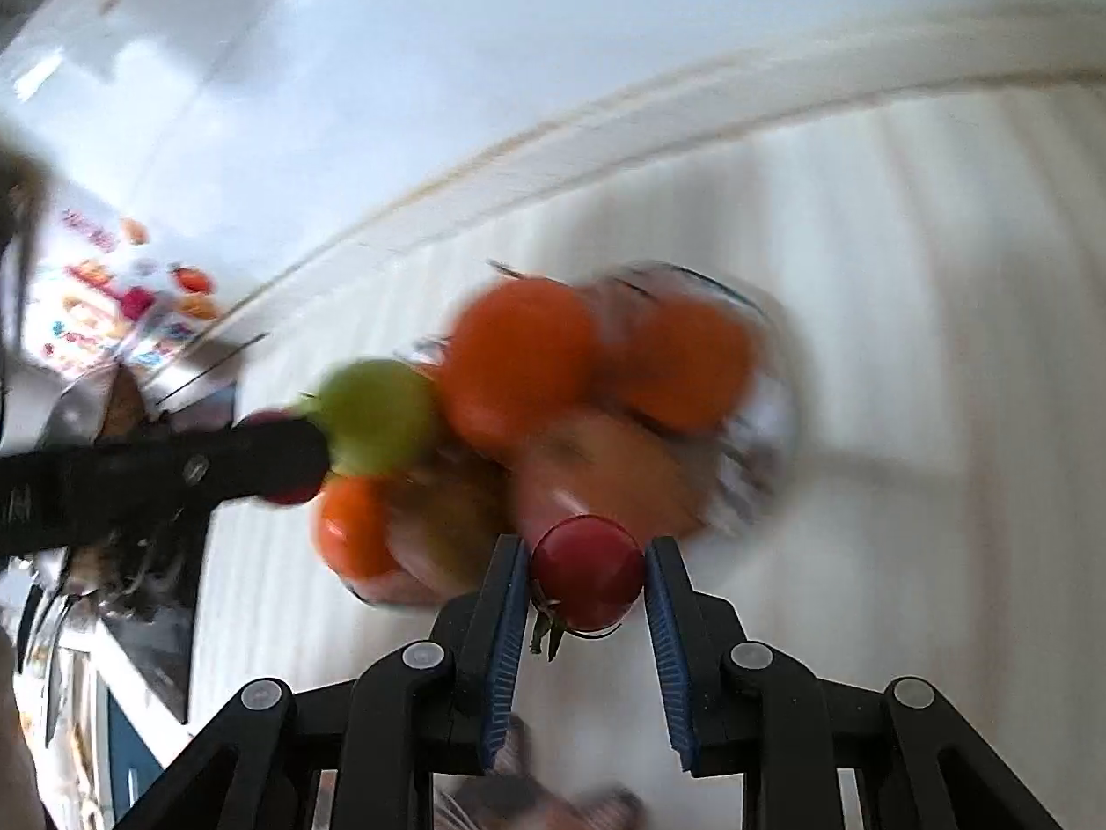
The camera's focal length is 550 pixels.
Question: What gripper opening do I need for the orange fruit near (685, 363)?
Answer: Approximately 4.8 cm

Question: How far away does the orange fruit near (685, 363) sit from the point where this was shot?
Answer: Approximately 18.0 cm

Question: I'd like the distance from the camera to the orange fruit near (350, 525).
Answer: Approximately 23.5 cm

